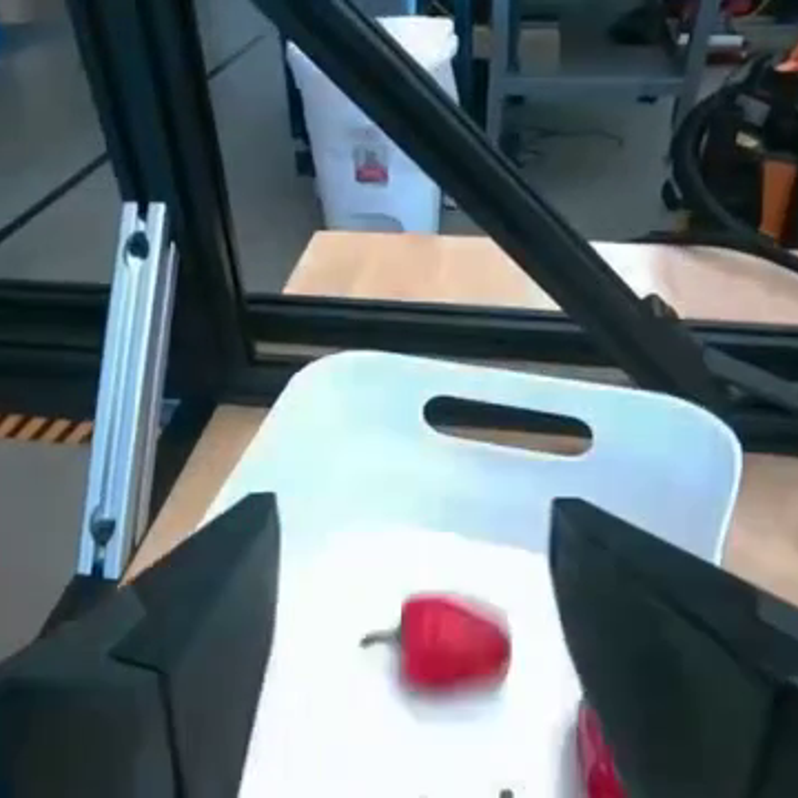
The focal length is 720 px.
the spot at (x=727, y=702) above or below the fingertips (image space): below
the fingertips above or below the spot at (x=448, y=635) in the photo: above
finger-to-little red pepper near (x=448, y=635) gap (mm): 137
